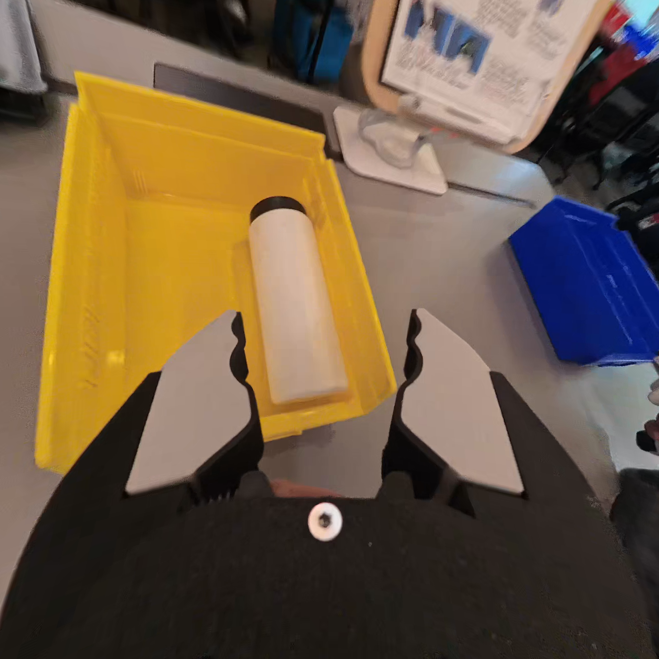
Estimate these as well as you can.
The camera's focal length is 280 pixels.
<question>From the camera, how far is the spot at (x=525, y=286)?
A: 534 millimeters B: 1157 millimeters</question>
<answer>A</answer>
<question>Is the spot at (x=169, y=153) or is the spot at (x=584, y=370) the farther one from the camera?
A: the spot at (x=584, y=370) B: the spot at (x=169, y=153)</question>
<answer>A</answer>
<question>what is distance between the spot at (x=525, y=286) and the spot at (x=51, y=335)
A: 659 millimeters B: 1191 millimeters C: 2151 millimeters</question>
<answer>A</answer>
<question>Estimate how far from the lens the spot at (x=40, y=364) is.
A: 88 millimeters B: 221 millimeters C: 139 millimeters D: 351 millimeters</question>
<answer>B</answer>
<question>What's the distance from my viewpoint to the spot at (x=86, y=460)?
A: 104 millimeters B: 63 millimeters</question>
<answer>B</answer>
